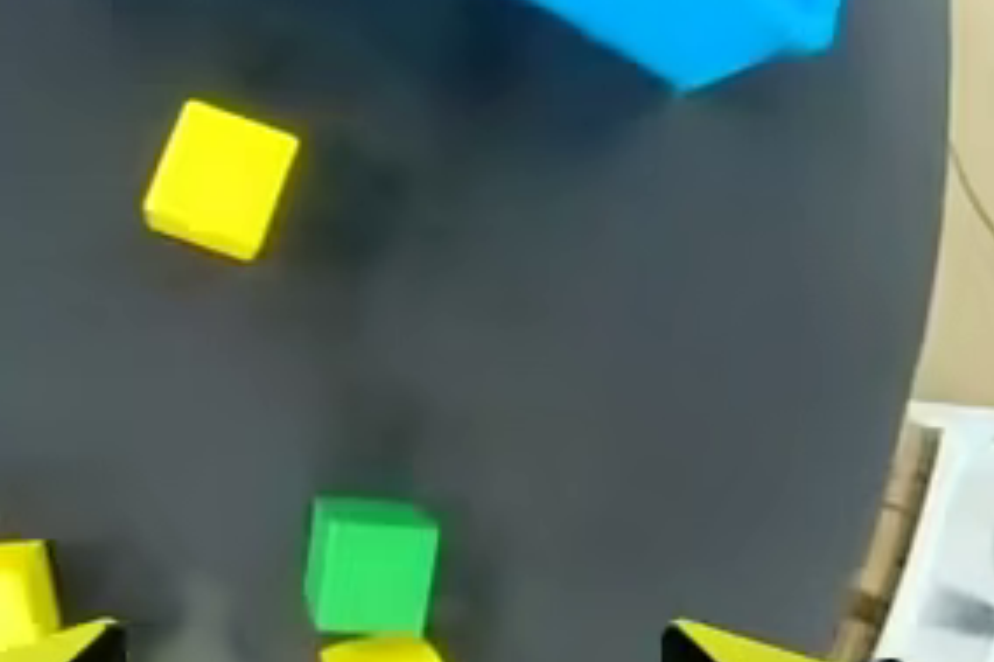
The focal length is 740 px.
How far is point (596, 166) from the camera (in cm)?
22.0
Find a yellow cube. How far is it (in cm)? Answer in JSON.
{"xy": [215, 190], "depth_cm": 16.8}
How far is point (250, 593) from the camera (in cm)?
20.0
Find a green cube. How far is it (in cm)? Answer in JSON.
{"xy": [372, 555], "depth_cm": 18.2}
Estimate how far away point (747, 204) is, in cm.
23.5
